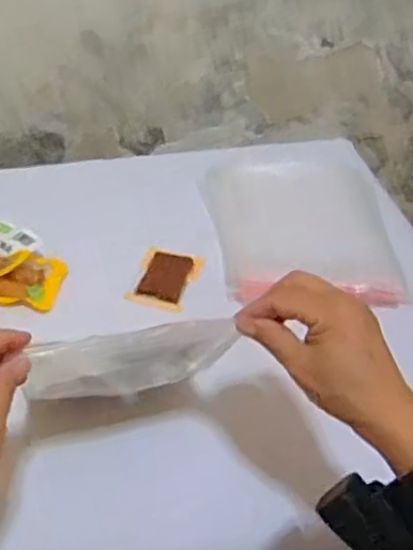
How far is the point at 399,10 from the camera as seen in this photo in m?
1.022

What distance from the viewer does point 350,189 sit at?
836 millimetres

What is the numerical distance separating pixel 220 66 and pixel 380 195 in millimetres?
339

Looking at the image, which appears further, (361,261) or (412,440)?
(361,261)

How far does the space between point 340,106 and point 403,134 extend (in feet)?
0.471

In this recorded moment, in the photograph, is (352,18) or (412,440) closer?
(412,440)

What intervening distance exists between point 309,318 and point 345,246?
0.356 metres

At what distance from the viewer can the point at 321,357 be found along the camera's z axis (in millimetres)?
413

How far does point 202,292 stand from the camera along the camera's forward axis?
28.53 inches

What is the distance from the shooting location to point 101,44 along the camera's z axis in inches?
38.45

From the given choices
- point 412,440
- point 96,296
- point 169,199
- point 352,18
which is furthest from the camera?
point 352,18

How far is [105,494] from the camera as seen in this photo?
1.765 feet

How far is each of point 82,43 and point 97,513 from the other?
702 mm

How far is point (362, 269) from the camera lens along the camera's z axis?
738mm

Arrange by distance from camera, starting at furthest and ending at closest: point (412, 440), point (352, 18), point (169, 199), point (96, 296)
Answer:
point (352, 18) → point (169, 199) → point (96, 296) → point (412, 440)

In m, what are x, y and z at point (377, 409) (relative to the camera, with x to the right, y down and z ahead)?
(0.102, 0.081, 0.402)

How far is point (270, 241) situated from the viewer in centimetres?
76.6

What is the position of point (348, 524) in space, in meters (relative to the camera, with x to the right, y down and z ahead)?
(0.086, 0.154, 0.408)

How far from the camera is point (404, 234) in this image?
2.632ft

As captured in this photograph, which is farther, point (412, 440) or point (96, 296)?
point (96, 296)

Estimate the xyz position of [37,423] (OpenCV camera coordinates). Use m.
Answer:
(-0.161, 0.141, 0.615)

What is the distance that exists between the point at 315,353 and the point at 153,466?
213 millimetres

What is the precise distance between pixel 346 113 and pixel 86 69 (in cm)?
44.6
